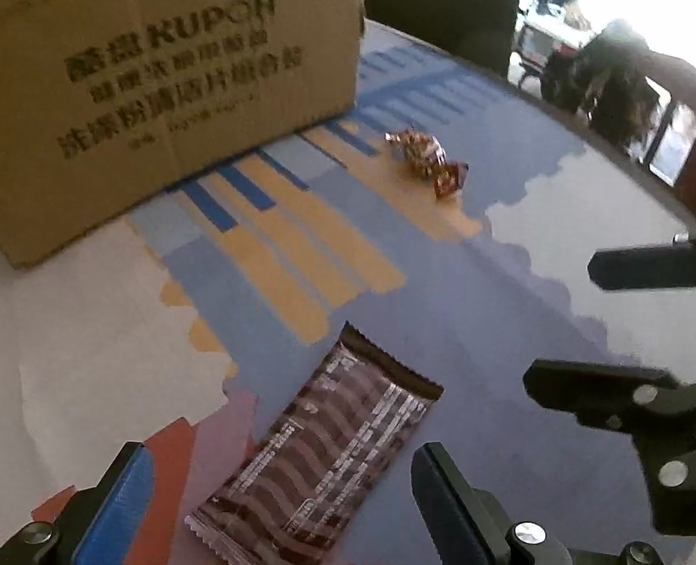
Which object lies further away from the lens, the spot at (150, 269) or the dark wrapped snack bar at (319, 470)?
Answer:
the spot at (150, 269)
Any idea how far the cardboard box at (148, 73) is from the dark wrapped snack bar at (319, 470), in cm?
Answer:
roughly 17.8 centimetres
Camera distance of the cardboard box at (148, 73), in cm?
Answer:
roughly 16.0 centimetres
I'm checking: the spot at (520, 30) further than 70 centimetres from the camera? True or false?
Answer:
true
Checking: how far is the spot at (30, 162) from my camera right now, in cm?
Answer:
roughly 14.4 centimetres
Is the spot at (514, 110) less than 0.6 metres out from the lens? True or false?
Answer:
true
